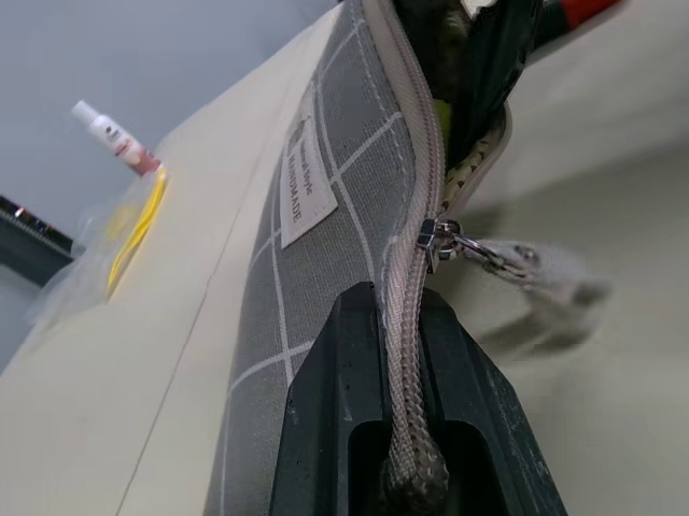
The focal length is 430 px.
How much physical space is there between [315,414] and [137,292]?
39.6cm

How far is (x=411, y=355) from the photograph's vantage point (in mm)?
68

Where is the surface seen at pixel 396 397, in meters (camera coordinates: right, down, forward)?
(0.008, 0.021, 0.064)

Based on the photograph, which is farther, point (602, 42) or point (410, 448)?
point (602, 42)

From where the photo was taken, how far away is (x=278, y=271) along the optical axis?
14.3 cm

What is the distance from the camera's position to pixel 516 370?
0.442ft

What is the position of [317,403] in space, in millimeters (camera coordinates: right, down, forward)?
(-4, 21, 63)

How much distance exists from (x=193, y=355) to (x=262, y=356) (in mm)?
157

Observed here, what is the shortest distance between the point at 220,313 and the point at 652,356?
0.24 m

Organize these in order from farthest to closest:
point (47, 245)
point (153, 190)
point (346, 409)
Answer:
point (47, 245) → point (153, 190) → point (346, 409)

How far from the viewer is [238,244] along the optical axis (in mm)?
331

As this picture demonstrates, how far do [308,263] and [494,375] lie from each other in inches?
2.84

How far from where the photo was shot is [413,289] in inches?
2.98

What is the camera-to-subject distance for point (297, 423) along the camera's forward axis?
0.06 m

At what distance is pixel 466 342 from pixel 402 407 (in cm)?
1.6

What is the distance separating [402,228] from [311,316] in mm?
46

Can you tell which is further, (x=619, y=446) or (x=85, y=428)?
(x=85, y=428)

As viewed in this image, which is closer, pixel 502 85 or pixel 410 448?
pixel 410 448

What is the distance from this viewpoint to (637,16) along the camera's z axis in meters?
0.20

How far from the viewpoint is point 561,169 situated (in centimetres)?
17.4

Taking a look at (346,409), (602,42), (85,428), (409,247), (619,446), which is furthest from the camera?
(85,428)

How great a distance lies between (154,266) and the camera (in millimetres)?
422

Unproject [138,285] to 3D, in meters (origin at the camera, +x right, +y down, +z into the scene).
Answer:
(-0.201, 0.025, 0.418)
